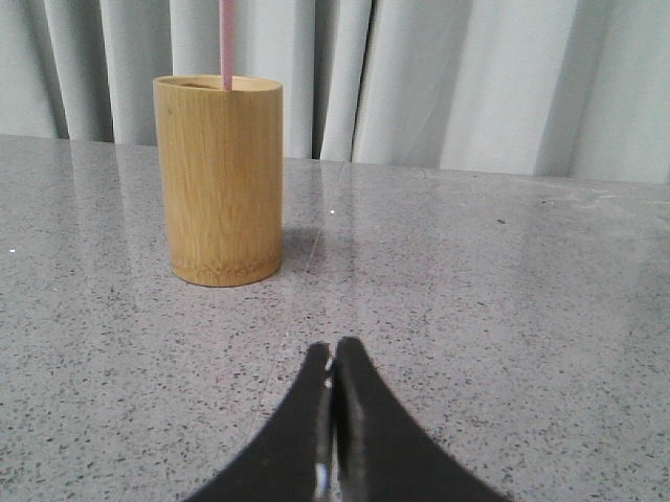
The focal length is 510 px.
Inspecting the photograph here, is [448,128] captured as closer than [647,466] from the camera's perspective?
No

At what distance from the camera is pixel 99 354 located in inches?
10.77

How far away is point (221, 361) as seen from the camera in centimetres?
27.2

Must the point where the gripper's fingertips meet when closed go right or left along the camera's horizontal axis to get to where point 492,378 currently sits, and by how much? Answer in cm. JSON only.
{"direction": "right", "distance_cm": 8.1}

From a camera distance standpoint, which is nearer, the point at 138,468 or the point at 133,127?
the point at 138,468

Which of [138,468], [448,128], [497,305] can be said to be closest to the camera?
[138,468]

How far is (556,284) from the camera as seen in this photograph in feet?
1.24

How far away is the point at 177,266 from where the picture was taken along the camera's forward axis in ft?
1.15

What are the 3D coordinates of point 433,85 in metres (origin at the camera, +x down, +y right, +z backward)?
(-0.198, 0.132, -0.668)

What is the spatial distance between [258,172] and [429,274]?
0.15 meters

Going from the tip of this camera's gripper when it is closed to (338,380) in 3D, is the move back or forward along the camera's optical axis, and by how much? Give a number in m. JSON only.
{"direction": "back", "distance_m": 0.023}

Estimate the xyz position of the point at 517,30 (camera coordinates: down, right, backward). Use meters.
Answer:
(-0.248, 0.222, -0.620)

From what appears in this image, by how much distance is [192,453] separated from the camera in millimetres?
215

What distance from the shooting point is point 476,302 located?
346mm

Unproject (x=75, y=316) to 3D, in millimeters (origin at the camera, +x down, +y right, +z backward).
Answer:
(46, -150, -305)

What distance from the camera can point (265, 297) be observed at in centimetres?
33.6

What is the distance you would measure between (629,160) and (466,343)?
512mm

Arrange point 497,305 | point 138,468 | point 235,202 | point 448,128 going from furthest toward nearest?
1. point 448,128
2. point 497,305
3. point 235,202
4. point 138,468

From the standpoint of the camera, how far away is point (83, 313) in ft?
1.01

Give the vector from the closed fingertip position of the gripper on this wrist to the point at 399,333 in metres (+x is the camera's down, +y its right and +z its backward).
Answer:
(0.024, 0.037, -0.191)

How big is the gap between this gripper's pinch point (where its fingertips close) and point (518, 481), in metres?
0.14

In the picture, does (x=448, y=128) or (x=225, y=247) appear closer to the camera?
(x=225, y=247)

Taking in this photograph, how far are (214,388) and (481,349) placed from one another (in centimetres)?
14.9

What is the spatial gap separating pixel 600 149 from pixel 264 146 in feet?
1.77

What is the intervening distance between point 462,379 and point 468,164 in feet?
1.58

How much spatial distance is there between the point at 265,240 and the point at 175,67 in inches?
16.15

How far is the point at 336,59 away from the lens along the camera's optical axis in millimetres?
640
